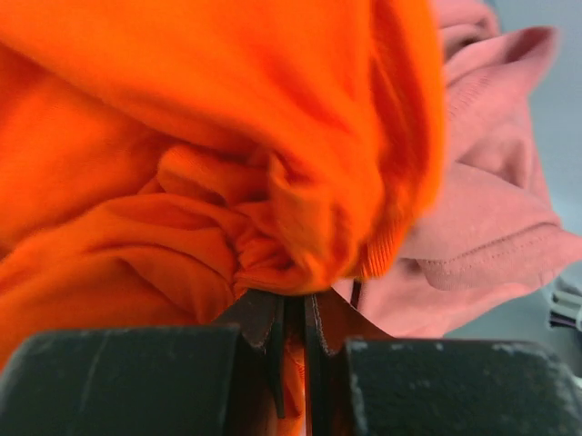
farther object (point column 61, row 298 | point column 117, row 24) ... point column 61, row 298
nearer item, point column 250, row 313 vs point column 396, row 346 ... point column 396, row 346
range delta point column 566, row 166 minus point column 352, row 18 (centimeters) ... 22.0
point column 126, row 257 camera distance (centimeters) ... 11.4
